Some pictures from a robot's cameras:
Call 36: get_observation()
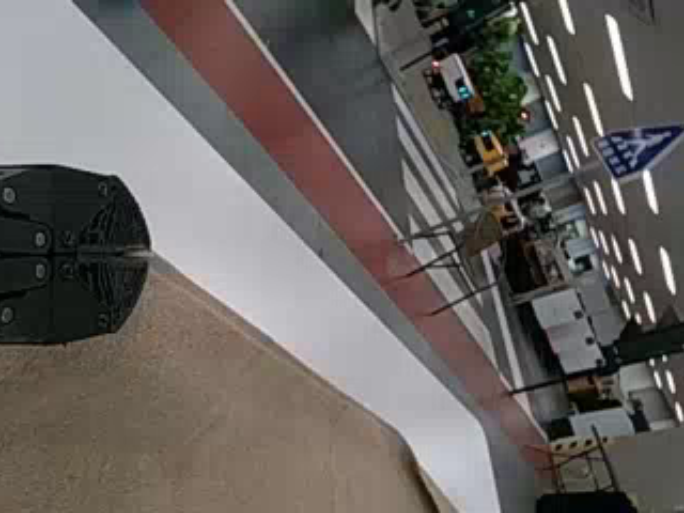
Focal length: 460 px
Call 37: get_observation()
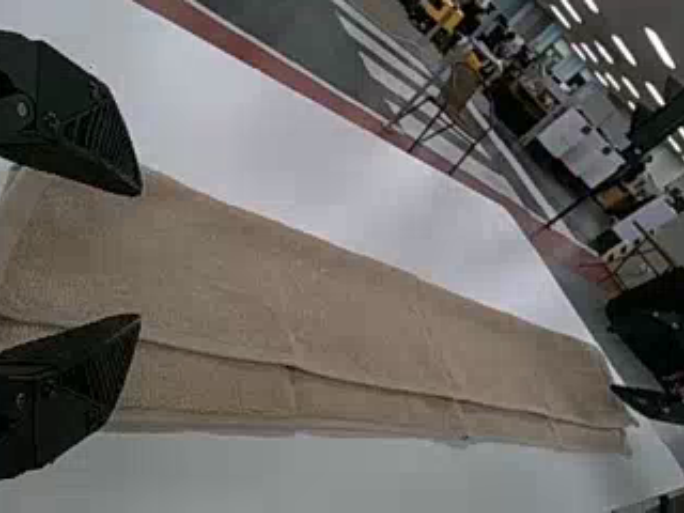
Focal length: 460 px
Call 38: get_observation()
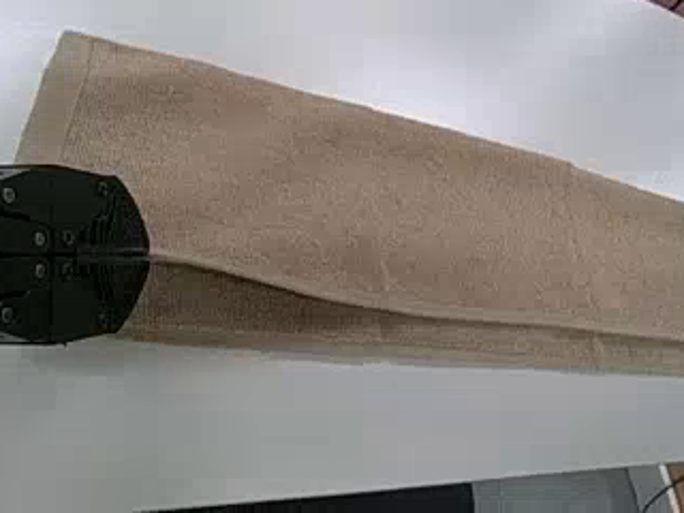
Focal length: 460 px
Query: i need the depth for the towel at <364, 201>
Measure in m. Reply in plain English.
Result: From the viewpoint of this photo, the towel at <364, 201> is 0.31 metres away.
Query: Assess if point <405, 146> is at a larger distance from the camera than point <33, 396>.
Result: yes
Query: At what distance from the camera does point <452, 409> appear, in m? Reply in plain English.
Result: The z-distance from the camera to point <452, 409> is 0.29 metres.
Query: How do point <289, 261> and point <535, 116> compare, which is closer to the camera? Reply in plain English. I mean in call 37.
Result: Of point <289, 261> and point <535, 116>, the shallower in depth is point <289, 261>.
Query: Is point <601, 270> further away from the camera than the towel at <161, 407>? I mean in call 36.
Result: yes
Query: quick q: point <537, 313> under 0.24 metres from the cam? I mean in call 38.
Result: no
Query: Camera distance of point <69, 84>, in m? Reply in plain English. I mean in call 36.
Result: Looking through the camera, point <69, 84> is about 0.34 metres away.
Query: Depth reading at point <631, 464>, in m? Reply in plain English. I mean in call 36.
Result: Point <631, 464> sits 5.81 metres from the camera.
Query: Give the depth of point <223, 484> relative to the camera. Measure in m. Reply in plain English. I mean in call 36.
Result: The distance from the camera to point <223, 484> is 0.32 metres.
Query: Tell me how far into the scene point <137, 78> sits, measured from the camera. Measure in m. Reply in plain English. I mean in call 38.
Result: The depth at point <137, 78> is 0.26 metres.
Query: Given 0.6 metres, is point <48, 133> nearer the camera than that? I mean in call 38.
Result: yes
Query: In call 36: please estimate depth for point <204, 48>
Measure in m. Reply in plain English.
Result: The photo places point <204, 48> at a depth of 2.22 metres.
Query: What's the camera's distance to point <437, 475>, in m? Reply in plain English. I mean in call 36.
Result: In camera coordinates, point <437, 475> has a depth of 0.69 metres.
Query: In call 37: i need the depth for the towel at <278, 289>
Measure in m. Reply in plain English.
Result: From where the picture was taken, the towel at <278, 289> is about 0.37 metres away.
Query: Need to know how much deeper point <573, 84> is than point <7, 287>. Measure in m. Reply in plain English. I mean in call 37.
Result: From the camera, point <573, 84> is more distant than point <7, 287> by 6.69 metres.
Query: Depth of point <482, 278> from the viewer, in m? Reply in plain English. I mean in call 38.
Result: By my estimate, point <482, 278> is 0.34 metres from the camera.
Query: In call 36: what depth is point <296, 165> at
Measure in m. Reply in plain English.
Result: Relative to the camera, point <296, 165> sits at a depth of 2.66 metres.
